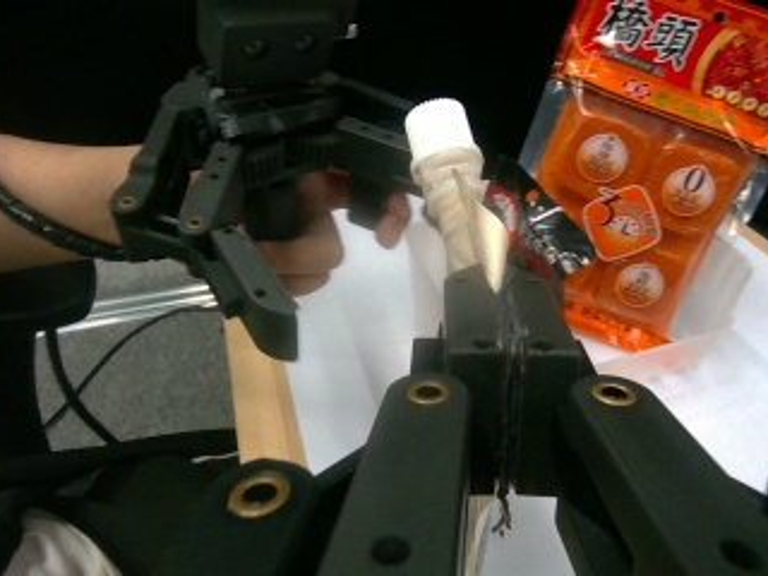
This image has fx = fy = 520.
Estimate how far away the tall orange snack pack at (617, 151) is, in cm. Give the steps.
Real size ≈ 17.3 cm
Edges: (533, 121), (752, 200)
Size in pixels = sqrt((752 - 533)^2 + (200 - 121)^2) = 233 px
Depth = focal length * real size / size in pixels = 520 * 17.3 / 233 = 38.6 cm
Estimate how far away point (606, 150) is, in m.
0.389
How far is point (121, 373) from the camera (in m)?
1.194
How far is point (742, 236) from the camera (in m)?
0.578
